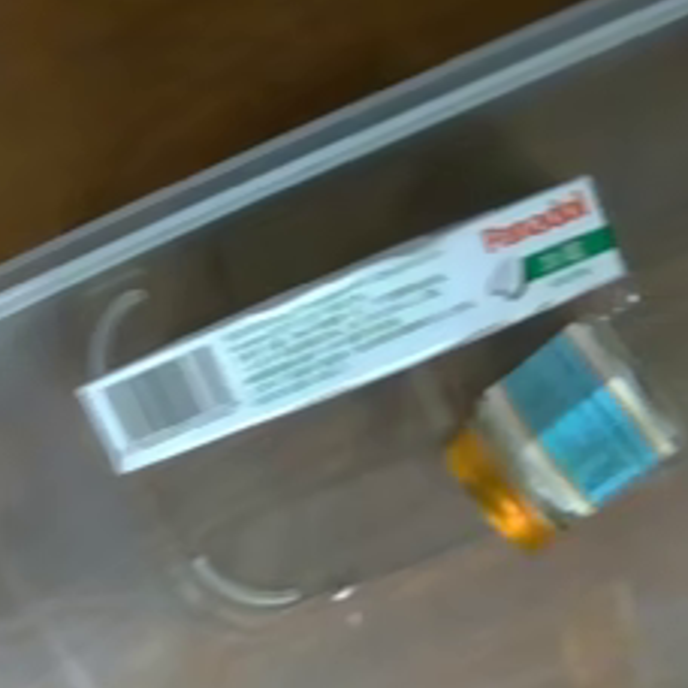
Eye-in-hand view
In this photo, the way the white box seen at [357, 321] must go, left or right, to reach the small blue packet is right.
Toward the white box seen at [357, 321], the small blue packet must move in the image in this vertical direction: up.
